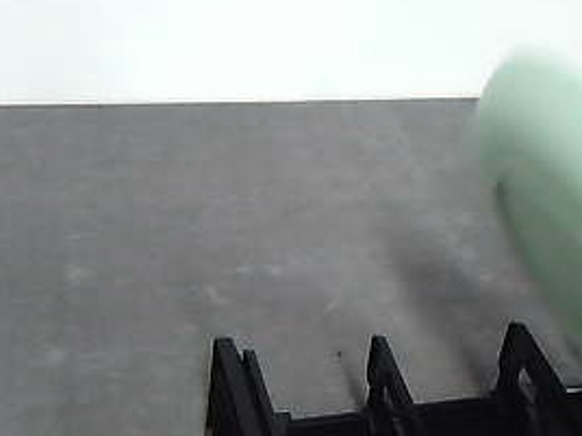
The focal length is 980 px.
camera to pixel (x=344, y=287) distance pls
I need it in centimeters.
About 61 cm.
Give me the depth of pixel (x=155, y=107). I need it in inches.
About 30 in.
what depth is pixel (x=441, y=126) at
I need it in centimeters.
About 79 cm.
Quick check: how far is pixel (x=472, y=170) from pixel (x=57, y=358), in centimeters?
About 35 cm.
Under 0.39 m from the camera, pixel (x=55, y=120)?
No.
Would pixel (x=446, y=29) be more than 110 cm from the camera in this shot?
No.
